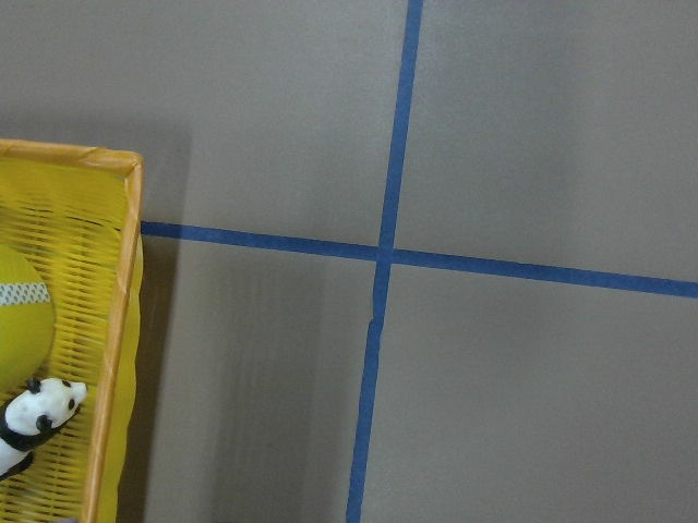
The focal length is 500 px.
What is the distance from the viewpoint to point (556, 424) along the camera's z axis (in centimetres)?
33.0

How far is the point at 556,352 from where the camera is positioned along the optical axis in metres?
0.332

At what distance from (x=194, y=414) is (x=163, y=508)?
6.8 cm

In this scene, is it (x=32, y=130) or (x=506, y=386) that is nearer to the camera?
(x=506, y=386)

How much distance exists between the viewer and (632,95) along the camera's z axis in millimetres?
335

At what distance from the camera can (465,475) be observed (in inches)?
13.13

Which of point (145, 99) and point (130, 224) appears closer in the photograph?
point (130, 224)

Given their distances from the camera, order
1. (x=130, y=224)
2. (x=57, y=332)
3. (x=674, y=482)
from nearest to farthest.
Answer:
(x=130, y=224) → (x=674, y=482) → (x=57, y=332)

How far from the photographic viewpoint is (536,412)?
33.1 centimetres

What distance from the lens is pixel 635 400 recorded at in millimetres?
326

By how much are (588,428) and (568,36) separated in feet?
0.859

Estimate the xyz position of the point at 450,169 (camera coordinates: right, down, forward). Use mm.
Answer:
(69, -62, 344)

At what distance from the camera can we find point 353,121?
1.153 ft

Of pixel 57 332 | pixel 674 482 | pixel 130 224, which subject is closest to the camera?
pixel 130 224

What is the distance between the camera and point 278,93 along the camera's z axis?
1.172ft

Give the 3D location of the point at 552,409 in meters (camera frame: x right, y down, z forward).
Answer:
(0.132, 0.098, 0.330)

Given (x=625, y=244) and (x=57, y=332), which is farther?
(x=57, y=332)

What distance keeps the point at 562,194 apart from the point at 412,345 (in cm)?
14.2

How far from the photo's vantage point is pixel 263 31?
1.183 feet

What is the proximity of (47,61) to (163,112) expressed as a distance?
101 millimetres

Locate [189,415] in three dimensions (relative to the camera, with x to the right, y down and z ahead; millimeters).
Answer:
(-112, 108, 350)

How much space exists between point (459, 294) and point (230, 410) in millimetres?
176

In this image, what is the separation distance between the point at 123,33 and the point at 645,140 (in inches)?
14.73
